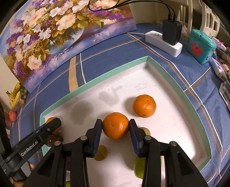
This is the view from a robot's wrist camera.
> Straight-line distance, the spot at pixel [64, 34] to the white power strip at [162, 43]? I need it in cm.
32.3 centimetres
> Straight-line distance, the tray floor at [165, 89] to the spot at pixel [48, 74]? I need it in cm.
41.7 centimetres
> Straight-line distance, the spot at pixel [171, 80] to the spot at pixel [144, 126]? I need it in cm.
9.1 centimetres
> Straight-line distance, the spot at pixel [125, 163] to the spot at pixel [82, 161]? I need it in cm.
9.6 centimetres
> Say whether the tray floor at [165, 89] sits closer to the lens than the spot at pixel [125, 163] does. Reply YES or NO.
NO
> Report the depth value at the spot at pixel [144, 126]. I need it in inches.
5.2 inches
